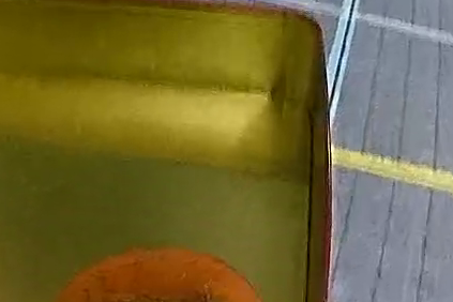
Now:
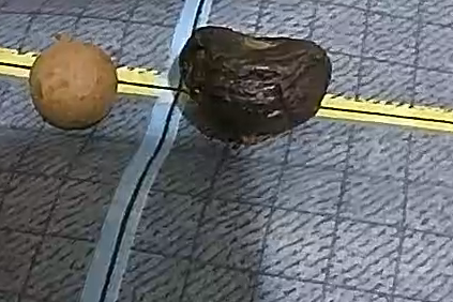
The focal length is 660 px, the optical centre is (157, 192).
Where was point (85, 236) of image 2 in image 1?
out of view
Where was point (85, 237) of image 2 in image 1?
out of view
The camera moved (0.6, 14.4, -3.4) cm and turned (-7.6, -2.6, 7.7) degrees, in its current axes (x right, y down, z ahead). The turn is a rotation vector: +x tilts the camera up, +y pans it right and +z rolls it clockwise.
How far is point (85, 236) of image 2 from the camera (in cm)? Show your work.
Match in image 1: out of view, so can't triangulate
Depth by eye ~ 16.8 cm
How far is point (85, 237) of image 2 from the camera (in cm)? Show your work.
Match in image 1: out of view, so can't triangulate
Depth by eye ~ 16.8 cm
